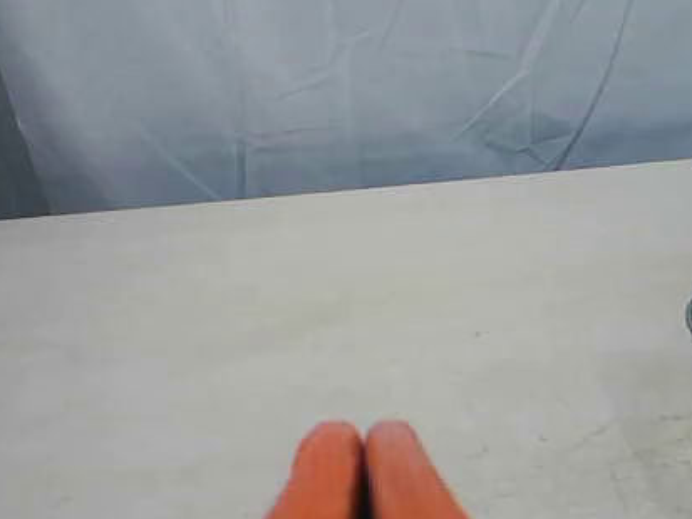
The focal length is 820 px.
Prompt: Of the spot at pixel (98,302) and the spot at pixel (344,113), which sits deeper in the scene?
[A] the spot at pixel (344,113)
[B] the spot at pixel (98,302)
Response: A

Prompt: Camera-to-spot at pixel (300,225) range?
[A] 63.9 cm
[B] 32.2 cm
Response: A

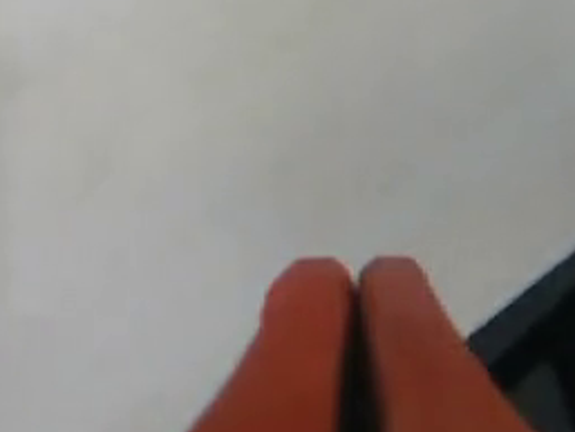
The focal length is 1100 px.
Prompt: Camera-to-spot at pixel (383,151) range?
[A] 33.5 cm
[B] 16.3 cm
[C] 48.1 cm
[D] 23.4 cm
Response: A

